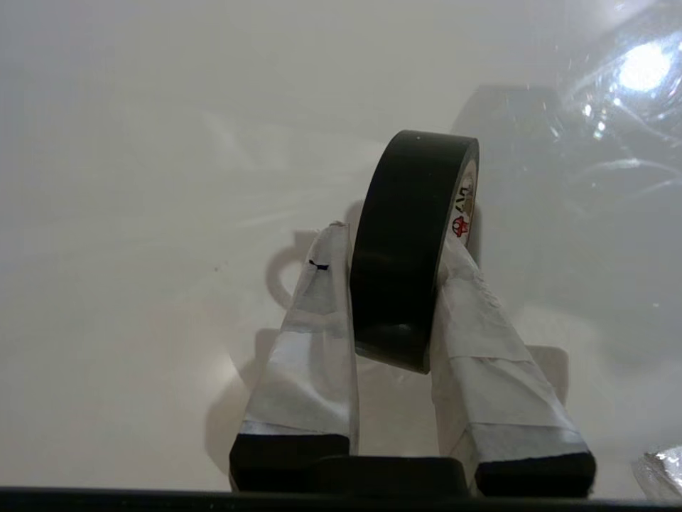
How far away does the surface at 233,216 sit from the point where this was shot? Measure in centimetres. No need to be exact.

21 centimetres.

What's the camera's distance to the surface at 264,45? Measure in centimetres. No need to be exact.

19 centimetres.

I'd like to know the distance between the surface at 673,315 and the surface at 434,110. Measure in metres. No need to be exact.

0.11 metres.

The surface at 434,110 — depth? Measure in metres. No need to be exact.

0.17 metres.

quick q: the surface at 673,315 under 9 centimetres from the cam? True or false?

False.

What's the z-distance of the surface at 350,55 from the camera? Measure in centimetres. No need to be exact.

18 centimetres.

